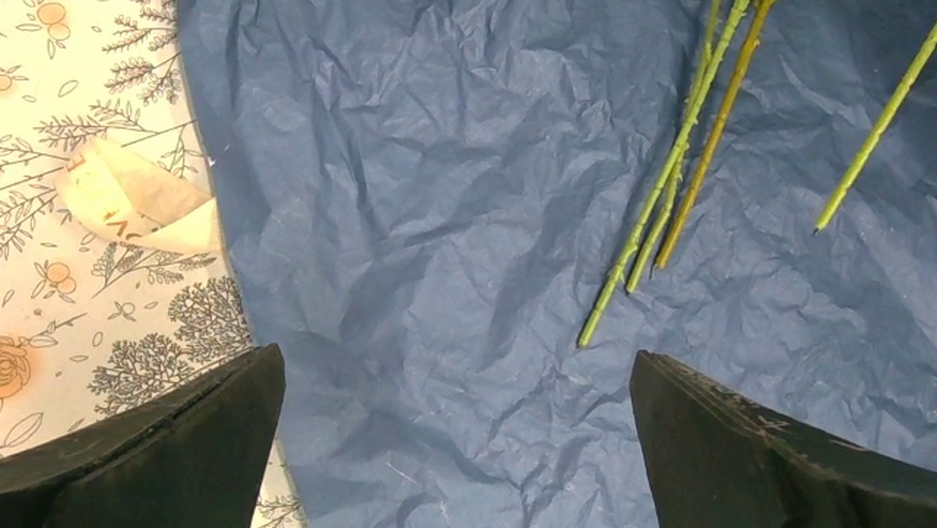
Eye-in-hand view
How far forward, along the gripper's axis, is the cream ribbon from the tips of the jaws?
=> 5.7 inches.
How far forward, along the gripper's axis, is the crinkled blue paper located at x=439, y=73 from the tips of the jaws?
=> 8.9 inches.
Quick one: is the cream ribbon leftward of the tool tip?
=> Yes.
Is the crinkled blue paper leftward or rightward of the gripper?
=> Left.
